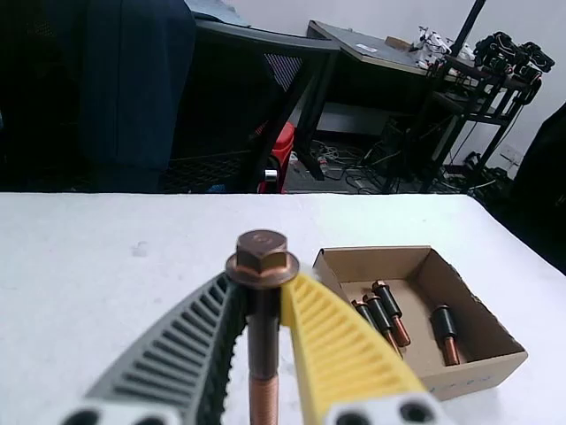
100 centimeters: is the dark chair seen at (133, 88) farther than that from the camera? nope
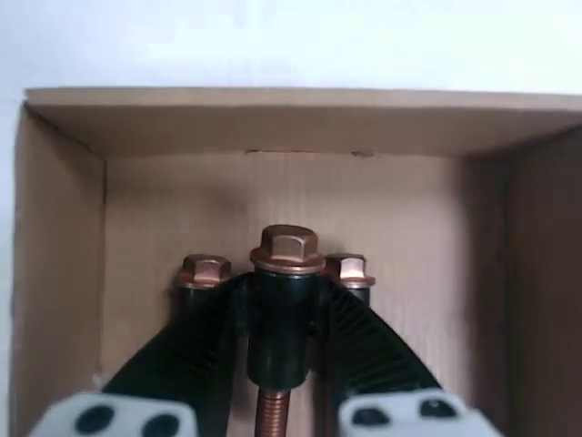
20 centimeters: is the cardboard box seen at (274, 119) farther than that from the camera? nope
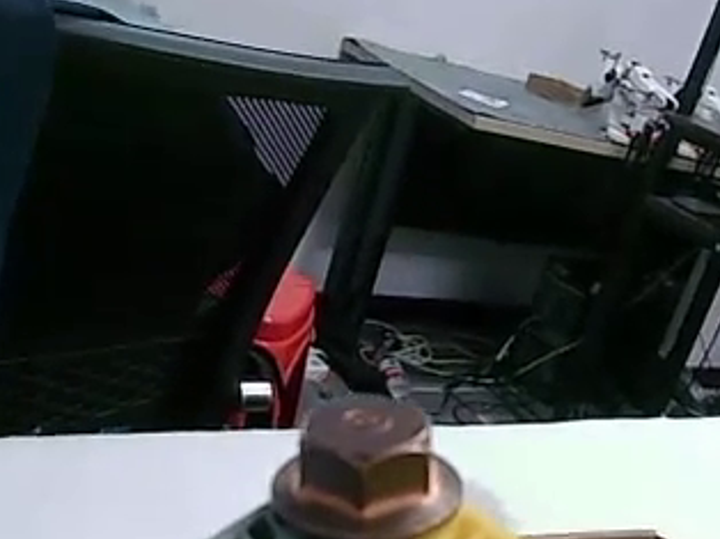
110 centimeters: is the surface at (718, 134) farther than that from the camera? yep
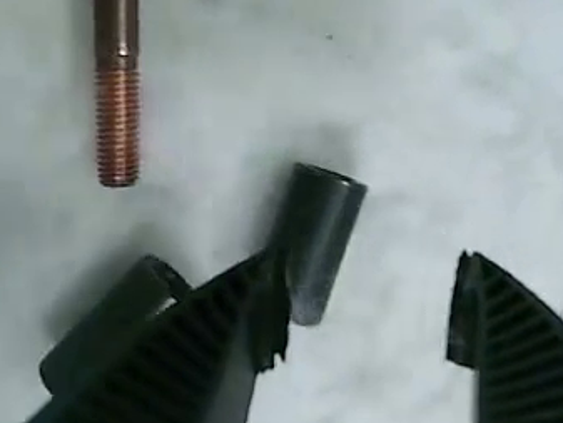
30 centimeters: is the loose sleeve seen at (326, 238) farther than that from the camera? nope
